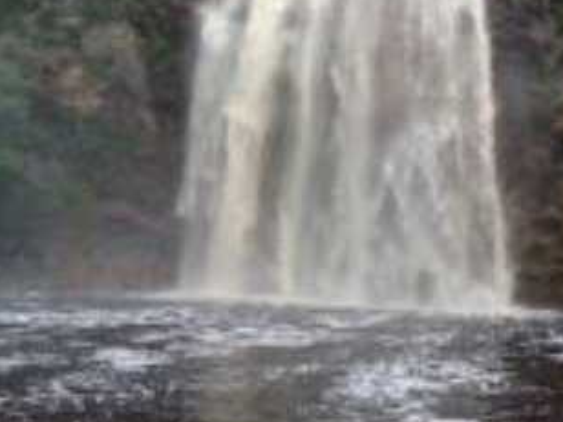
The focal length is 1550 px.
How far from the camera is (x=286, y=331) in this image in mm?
27942

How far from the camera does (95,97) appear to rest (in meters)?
45.3

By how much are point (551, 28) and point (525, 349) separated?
62.1 ft

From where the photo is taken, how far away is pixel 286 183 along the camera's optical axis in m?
42.2

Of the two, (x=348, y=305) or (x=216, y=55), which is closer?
(x=348, y=305)

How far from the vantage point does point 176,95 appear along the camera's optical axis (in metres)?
45.8

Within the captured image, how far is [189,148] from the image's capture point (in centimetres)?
4476

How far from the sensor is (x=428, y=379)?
20.9 meters

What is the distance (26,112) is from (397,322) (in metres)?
16.9

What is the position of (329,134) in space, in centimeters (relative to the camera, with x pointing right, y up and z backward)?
(131, 208, -4209)

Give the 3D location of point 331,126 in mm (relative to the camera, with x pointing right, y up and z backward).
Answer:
(1366, 2287, -42151)

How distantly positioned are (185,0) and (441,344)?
23.2 m

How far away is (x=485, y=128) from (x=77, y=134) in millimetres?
12010

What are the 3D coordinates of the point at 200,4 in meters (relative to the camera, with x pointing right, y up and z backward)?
(-2.41, 6.13, -46.19)

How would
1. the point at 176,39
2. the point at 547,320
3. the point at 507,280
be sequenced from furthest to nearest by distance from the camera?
the point at 176,39 > the point at 507,280 > the point at 547,320

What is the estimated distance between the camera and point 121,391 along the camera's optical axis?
19655 mm

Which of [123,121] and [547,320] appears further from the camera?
[123,121]

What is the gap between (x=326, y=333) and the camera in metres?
27.7

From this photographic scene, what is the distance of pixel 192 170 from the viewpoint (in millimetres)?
43945

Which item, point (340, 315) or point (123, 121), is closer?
point (340, 315)

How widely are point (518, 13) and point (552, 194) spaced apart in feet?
19.9

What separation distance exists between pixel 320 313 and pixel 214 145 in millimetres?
11751

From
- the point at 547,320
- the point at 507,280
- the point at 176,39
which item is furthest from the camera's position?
the point at 176,39
